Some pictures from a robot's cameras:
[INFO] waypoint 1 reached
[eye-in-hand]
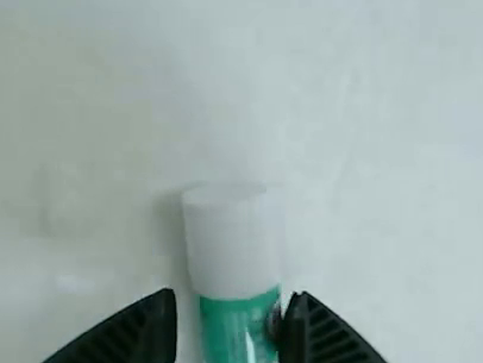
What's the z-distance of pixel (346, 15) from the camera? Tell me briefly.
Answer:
0.136 m from the camera.
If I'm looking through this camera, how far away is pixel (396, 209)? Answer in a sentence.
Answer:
It's roughly 0.152 m from the lens.
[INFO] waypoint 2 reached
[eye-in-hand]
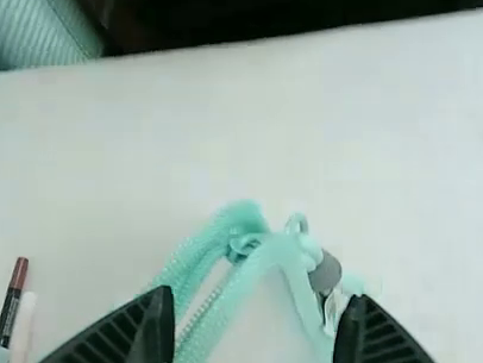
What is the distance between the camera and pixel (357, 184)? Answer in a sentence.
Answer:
I'd say 0.362 m.
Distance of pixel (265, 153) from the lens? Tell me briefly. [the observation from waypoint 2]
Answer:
0.387 m from the camera.
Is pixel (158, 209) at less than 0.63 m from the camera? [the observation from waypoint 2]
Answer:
yes
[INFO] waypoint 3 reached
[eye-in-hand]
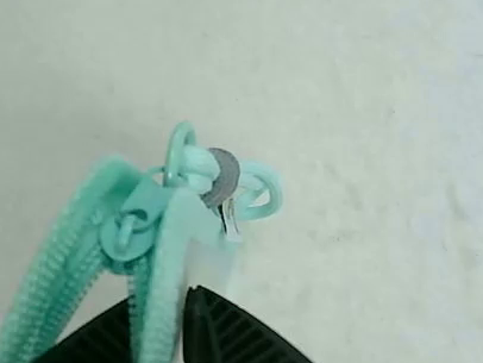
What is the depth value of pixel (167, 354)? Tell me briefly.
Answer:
Depth: 0.121 m.
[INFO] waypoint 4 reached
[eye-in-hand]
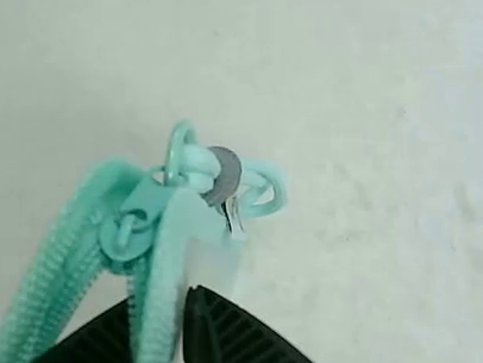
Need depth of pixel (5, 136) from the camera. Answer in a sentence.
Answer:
Its depth is about 0.300 m.
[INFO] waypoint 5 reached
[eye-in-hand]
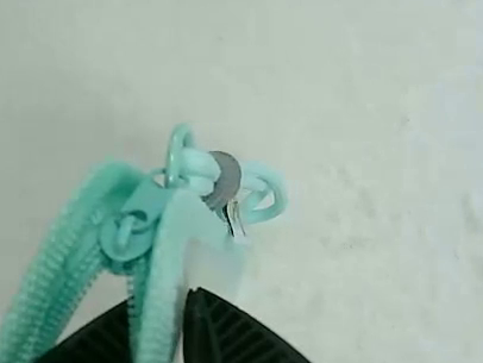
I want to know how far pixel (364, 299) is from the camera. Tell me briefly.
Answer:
Estimated at 0.272 m.
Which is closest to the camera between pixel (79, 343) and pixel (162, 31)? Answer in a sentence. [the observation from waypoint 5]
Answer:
It looks like pixel (79, 343) is nearer.
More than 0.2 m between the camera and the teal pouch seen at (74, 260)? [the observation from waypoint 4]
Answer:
no
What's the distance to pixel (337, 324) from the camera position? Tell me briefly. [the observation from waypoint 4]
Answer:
Looks like 0.271 m.
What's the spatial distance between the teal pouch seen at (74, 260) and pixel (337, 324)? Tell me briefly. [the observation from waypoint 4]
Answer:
Around 0.179 m, point to point.
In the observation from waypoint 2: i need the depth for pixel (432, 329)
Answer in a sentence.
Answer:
Its depth is about 0.312 m.
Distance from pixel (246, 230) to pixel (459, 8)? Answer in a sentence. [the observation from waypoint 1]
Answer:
That's roughly 0.075 m.
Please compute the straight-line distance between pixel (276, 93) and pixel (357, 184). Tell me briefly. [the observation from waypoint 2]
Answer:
approx 0.097 m
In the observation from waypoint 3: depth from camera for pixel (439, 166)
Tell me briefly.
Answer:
About 0.275 m from the camera.
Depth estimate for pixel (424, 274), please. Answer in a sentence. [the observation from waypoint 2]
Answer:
Pixel (424, 274) sits about 0.327 m away.
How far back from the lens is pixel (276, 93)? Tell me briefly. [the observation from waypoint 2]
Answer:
Depth: 0.409 m.
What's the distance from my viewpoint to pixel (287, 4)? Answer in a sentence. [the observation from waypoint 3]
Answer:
Pixel (287, 4) sits about 0.292 m away.
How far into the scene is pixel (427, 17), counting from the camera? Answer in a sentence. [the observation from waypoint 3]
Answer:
That's 0.284 m.
